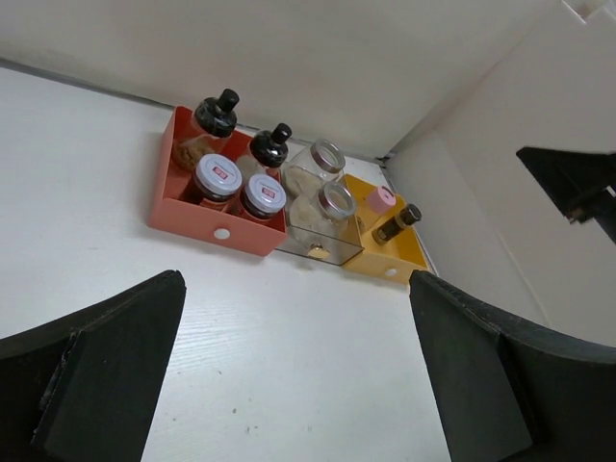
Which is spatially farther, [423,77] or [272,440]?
[423,77]

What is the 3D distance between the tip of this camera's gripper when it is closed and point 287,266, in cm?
46.7

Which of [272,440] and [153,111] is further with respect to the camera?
[153,111]

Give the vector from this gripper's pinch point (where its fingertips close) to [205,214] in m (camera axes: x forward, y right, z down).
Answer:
(0.343, -0.132, -0.046)

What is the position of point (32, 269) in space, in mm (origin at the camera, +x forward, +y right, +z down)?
(389, -291, 35)

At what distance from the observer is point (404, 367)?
0.654 meters

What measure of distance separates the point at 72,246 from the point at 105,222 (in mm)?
51

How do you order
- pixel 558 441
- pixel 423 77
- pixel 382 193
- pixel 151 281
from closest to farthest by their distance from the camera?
pixel 558 441
pixel 151 281
pixel 382 193
pixel 423 77

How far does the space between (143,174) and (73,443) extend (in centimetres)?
51.2

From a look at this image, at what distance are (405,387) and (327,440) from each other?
19.5 centimetres

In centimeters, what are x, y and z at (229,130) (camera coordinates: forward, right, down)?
(54.9, -11.8, -15.5)

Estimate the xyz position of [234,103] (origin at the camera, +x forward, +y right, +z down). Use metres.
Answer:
(0.523, -0.106, -0.185)

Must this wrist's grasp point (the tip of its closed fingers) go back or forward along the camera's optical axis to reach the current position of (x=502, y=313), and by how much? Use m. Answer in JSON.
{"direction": "back", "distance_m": 0.052}

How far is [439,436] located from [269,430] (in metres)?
0.321

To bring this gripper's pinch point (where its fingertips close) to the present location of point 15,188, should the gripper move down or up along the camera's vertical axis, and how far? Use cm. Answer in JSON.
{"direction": "up", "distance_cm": 7.1}

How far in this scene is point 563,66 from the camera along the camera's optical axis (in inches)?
30.26

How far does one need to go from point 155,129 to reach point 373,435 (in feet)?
1.877

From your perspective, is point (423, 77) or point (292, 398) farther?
point (423, 77)

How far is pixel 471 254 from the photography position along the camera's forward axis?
0.902 m

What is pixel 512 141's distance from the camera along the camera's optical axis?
843 millimetres

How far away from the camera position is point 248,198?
0.518 meters

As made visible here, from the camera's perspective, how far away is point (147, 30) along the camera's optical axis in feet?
1.772

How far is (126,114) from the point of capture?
1.899 ft

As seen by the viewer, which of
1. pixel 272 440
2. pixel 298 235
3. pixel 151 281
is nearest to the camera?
pixel 151 281

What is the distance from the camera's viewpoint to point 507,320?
9.2 cm

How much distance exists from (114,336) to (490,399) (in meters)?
0.094

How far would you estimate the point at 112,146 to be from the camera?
0.530 metres
